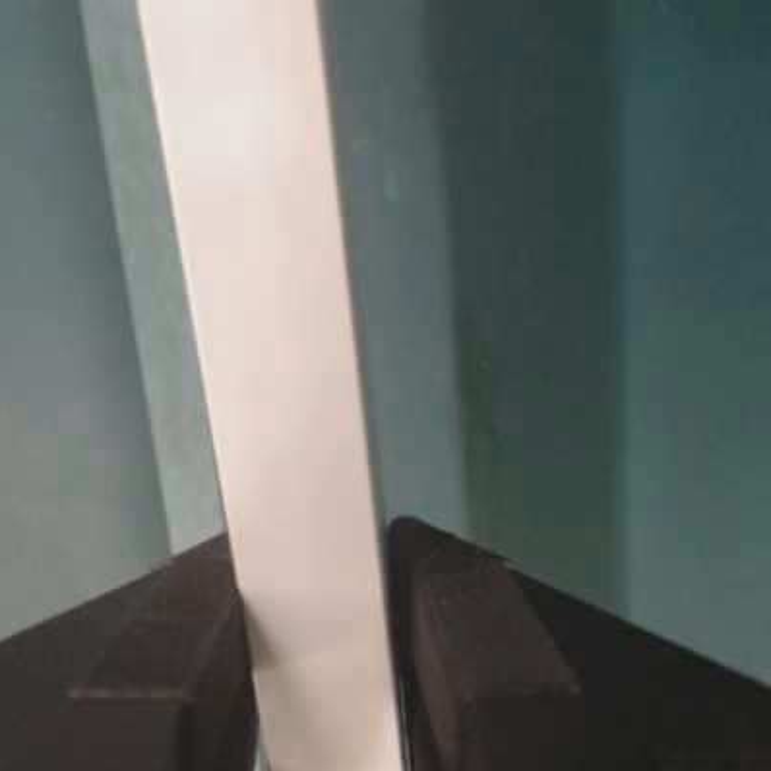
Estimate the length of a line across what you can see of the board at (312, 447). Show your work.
True size: about 1.5 cm
Edges: (216, 460), (366, 441)
Apparent size = sqrt((366 - 216)^2 + (460 - 441)^2) = 151 px
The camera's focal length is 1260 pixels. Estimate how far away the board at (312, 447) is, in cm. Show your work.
Depth = focal length * true size / apparent size = 1260 * 1.5 / 151 = 12.5 cm
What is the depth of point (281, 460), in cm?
12.4
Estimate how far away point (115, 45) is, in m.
0.222
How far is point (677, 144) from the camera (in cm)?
22.8
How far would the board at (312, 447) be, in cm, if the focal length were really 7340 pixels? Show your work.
Depth = focal length * true size / apparent size = 7340 * 1.5 / 151 = 72.9 cm
